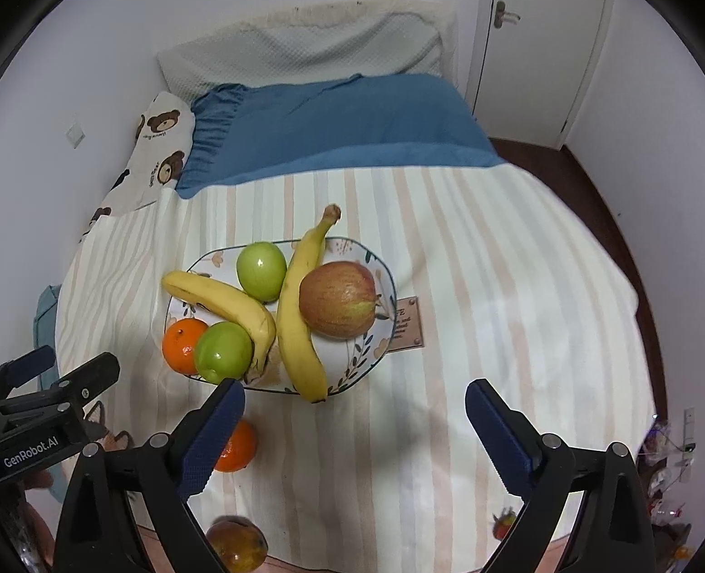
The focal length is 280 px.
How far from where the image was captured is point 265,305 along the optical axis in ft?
0.911

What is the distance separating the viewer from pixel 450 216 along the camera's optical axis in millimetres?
294

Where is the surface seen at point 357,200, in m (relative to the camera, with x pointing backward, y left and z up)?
(-0.325, -0.005, 0.103)

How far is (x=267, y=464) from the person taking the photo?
210mm

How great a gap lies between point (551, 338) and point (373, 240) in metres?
0.202

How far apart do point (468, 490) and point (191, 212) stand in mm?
451

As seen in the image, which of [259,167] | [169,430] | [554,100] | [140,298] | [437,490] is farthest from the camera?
[554,100]

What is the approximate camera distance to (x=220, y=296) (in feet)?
0.844

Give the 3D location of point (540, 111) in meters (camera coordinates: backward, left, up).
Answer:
(-1.245, -1.207, 1.155)

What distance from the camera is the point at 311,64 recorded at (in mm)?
1044

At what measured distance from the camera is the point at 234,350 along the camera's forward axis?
22.3cm

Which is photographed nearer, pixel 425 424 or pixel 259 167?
pixel 425 424

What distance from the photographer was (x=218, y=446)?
77mm

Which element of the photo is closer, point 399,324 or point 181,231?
point 399,324

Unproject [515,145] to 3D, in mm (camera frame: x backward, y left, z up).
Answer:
(-1494, -1092, 971)

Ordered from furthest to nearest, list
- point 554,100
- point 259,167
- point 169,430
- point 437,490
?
1. point 554,100
2. point 259,167
3. point 169,430
4. point 437,490

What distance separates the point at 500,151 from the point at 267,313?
1810 mm

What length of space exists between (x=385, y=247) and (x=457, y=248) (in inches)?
2.94

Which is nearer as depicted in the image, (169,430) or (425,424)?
(425,424)

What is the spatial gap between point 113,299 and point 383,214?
38.3 cm

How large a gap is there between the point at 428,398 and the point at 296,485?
0.139 meters

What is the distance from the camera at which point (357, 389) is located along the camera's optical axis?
226 millimetres

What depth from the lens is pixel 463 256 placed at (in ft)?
0.852
